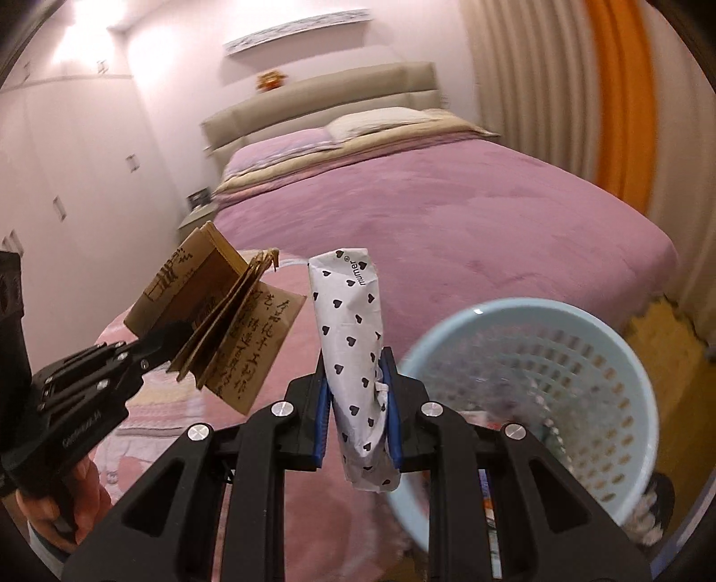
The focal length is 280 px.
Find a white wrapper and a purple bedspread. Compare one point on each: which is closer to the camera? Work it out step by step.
White wrapper: at (344, 277), depth ~ 11.3 cm
Purple bedspread: at (458, 225), depth ~ 72.2 cm
Comparison: 11.3 < 72.2
Closer to the camera: white wrapper
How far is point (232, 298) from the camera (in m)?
0.13
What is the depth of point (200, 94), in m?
1.52
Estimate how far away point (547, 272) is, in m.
0.51
